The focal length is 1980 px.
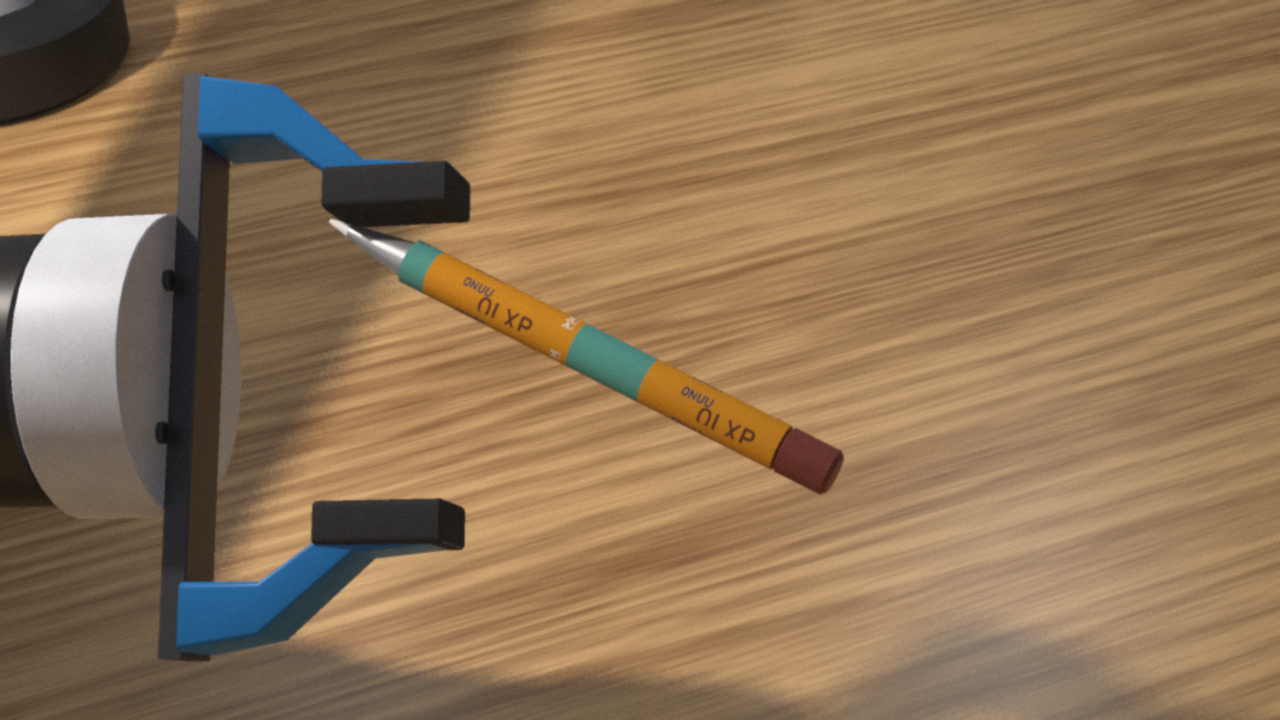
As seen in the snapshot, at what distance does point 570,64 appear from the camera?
0.814 metres

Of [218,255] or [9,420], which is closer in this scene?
[9,420]

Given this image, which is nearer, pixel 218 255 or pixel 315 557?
pixel 315 557

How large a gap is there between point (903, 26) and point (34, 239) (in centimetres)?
48.0

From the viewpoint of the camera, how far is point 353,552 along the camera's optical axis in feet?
1.388

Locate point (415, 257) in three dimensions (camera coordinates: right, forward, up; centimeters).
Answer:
(-4.9, 43.5, 2.2)

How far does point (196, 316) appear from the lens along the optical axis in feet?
1.443

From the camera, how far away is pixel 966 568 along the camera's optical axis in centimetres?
57.0

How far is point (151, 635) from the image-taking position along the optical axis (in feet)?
1.813

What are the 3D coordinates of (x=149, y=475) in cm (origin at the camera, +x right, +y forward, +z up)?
(-10.5, 42.7, -2.5)

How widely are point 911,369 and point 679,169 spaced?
0.478ft

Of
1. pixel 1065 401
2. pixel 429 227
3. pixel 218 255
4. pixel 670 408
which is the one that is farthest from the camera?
pixel 429 227

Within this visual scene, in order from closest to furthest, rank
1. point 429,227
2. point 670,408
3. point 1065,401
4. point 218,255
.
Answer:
point 670,408 < point 218,255 < point 1065,401 < point 429,227

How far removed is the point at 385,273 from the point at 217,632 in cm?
28.6

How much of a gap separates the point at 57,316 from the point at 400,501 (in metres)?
0.082

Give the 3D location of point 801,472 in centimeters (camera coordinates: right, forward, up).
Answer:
(3.4, 41.2, -2.3)

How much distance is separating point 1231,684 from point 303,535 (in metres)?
0.266

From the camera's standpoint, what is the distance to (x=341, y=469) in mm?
609

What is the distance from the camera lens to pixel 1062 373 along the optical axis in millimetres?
644

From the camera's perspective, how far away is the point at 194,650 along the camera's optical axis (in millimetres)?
426

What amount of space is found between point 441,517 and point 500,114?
15.18 inches

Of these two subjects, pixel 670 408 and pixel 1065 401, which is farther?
pixel 1065 401

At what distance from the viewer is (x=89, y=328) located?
16.34 inches
